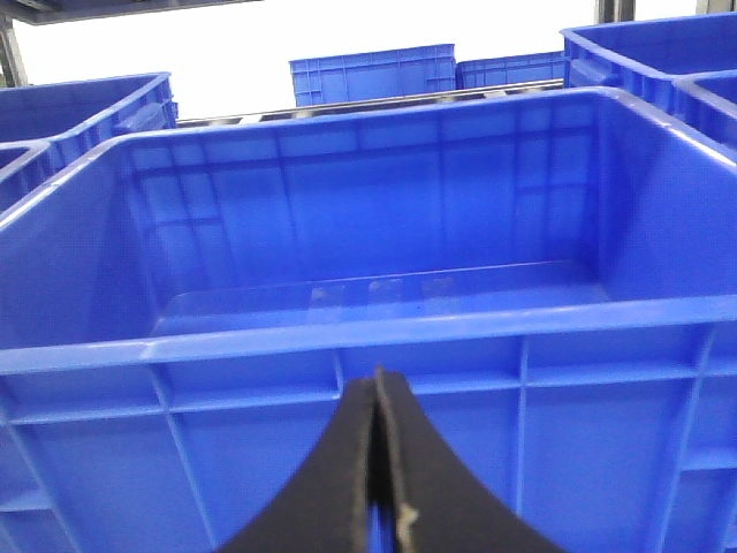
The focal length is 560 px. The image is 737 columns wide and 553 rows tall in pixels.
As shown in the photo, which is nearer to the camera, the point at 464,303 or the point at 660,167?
the point at 660,167

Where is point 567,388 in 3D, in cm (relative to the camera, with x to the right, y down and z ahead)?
(7.3, 4.6, 21.2)

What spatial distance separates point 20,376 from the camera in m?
0.21

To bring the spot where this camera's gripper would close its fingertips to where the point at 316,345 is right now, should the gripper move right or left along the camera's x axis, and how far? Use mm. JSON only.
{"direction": "left", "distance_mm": 21}

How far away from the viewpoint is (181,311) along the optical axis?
521 mm

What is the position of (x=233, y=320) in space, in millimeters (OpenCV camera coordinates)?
(-123, 50, 500)

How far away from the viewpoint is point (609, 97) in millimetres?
439

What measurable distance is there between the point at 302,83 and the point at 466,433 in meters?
1.30

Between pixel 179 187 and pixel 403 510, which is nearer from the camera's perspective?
pixel 403 510

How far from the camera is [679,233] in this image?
35.3cm

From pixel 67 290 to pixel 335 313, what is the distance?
0.674ft

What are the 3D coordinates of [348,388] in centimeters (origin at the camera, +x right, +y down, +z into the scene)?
(-0.5, 2.4, 10.7)

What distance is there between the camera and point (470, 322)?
0.20 metres

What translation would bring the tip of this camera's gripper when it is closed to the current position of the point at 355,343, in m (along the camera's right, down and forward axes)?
(-0.007, -0.004, 0.079)

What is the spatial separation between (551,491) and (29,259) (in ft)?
1.05

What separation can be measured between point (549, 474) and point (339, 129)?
325 millimetres

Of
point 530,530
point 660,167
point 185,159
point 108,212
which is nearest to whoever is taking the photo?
point 530,530

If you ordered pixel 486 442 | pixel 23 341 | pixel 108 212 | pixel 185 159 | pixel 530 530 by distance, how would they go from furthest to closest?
pixel 185 159 → pixel 108 212 → pixel 23 341 → pixel 486 442 → pixel 530 530

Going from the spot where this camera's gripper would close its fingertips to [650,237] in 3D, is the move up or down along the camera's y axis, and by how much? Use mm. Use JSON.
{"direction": "up", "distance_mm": 50}

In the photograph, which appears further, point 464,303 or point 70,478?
point 464,303

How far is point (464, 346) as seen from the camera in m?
0.20

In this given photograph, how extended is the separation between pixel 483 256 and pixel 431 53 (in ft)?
3.26

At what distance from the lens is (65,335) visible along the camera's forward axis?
0.38 metres

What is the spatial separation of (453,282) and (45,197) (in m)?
0.33

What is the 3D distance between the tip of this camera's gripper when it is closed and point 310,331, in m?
0.09

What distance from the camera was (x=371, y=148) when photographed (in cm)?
47.7

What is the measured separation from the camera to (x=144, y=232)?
0.50 metres
